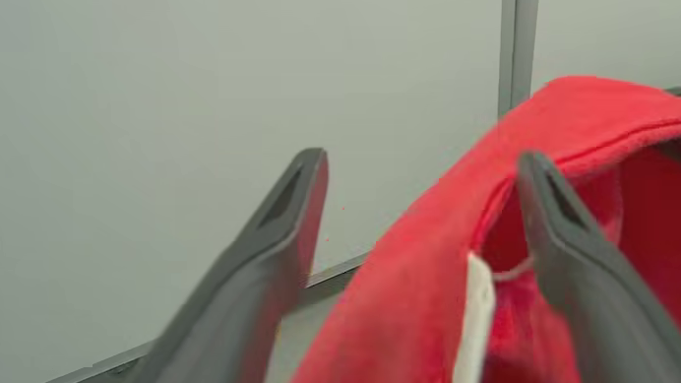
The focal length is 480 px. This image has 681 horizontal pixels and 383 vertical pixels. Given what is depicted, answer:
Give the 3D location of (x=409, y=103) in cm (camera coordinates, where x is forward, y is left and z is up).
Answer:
(76.2, -11.3, 14.2)

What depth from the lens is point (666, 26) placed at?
35.67 inches

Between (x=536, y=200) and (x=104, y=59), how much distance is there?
603mm

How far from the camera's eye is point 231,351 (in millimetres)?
73

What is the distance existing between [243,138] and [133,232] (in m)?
0.197

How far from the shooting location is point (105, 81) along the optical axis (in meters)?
0.598

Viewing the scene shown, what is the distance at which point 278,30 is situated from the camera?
639 millimetres

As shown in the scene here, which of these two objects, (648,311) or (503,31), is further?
(503,31)

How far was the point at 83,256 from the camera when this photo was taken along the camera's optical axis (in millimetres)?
686

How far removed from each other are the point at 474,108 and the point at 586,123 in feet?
2.326

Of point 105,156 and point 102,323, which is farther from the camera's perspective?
point 102,323

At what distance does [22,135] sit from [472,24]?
0.631 meters

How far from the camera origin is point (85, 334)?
738mm

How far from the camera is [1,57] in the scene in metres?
0.551

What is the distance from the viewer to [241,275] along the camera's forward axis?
3.28 inches

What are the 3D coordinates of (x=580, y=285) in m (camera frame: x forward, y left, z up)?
(0.077, -0.041, -0.016)

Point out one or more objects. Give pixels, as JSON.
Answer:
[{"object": "cloth", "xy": [378, 351]}]

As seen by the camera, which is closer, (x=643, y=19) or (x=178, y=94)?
(x=178, y=94)
